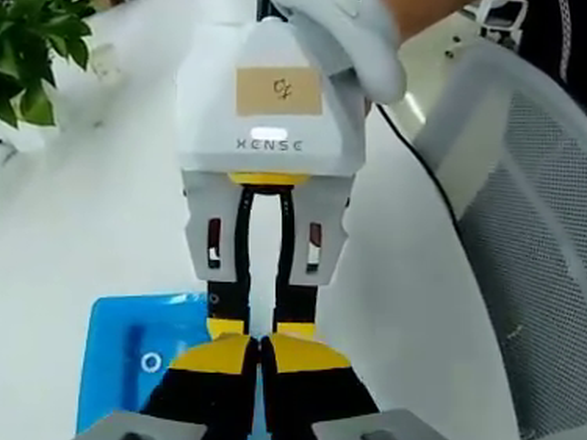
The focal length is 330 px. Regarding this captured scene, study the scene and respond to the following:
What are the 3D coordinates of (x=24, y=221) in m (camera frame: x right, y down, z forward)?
(-0.396, 0.013, 0.373)

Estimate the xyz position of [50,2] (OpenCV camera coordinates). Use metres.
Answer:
(-0.371, -0.332, 0.324)

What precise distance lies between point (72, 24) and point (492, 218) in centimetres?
64.1

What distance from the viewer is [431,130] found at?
372 mm

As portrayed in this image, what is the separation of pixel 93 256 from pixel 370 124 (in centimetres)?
38.6

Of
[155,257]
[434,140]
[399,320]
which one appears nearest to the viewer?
[399,320]

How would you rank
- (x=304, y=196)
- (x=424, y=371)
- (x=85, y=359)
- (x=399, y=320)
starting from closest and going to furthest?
(x=304, y=196) < (x=85, y=359) < (x=424, y=371) < (x=399, y=320)

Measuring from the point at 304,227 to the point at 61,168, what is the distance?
0.475 metres

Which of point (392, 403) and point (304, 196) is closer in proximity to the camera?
point (304, 196)

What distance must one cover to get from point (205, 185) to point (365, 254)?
0.195 m

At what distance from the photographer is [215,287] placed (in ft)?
0.560

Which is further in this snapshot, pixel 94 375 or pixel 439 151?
pixel 439 151

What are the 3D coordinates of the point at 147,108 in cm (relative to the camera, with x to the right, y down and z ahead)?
(-25.0, -19.0, 50.8)

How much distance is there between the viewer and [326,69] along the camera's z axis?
96 millimetres

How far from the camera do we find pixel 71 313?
0.286 m

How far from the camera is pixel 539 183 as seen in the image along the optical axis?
25.7cm

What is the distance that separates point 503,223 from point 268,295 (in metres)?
0.257

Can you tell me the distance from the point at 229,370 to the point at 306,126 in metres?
0.073

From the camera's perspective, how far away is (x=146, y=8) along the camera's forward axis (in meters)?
1.016

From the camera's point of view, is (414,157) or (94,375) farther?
(414,157)

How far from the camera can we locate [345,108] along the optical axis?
0.342 ft

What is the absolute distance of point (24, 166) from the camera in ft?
1.502

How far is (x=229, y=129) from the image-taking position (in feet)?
0.299
